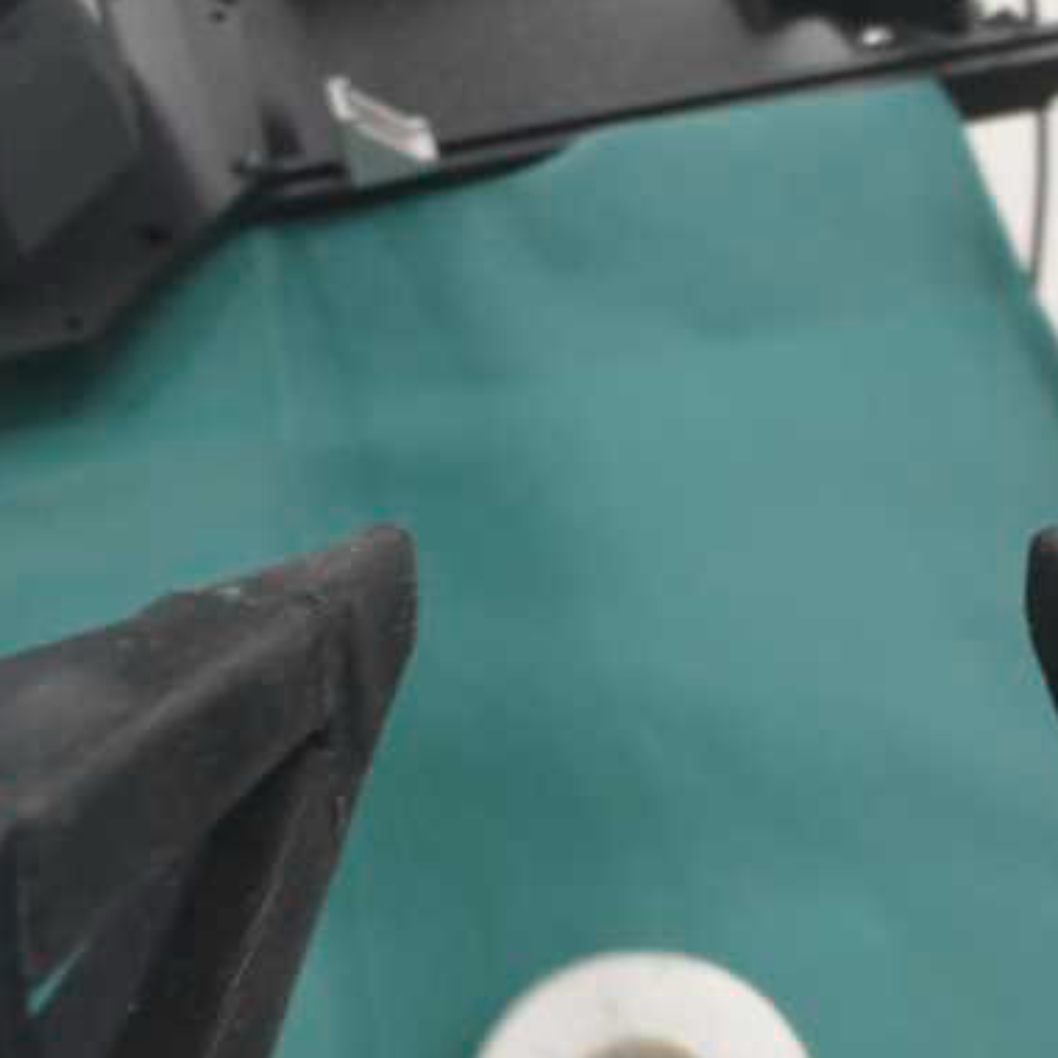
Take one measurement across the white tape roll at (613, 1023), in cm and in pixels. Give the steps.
True span ≈ 6.4 cm
Edge pixels: (496, 1026), (785, 1023)
Span in pixels = sqrt((785 - 496)^2 + (1026 - 1023)^2) = 289 px
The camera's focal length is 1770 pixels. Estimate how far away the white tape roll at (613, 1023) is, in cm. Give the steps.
Depth = focal length * true span / span in pixels = 1770 * 6.4 / 289 = 39.2 cm
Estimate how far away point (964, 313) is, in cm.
55.6
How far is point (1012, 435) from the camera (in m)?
0.52
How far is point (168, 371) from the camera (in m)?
0.54
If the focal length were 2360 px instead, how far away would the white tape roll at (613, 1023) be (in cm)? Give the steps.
Depth = focal length * true span / span in pixels = 2360 * 6.4 / 289 = 52.3 cm
